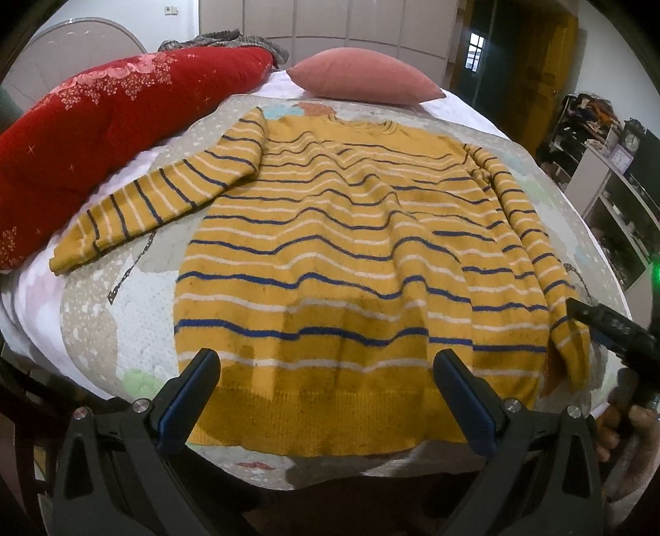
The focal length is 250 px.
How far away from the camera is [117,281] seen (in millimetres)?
179

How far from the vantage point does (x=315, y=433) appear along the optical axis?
0.124m

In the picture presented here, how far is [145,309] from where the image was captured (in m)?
0.167

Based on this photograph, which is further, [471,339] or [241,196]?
[241,196]

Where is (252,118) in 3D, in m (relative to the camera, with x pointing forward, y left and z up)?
(0.330, 0.117, 0.248)

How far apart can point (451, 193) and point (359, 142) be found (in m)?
0.171

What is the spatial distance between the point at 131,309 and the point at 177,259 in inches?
2.47

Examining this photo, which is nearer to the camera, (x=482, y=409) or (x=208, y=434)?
(x=482, y=409)

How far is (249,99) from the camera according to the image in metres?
0.507

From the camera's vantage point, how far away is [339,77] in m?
0.495

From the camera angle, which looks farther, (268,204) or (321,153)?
(321,153)

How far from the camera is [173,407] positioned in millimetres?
64

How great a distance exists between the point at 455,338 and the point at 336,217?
0.490 feet

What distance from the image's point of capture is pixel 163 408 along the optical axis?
61 mm

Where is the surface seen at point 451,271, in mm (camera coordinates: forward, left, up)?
(195, -103, 4)

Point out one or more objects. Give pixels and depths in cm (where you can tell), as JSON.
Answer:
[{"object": "long red bolster", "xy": [95, 136]}, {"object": "bed quilt", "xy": [136, 297], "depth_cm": 17.3}, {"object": "yellow sweater", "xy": [330, 248], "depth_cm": 20.1}, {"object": "pink pillow", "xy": [363, 81], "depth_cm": 50.0}]

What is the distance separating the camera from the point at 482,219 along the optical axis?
0.260 metres

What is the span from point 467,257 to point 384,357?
0.450 ft
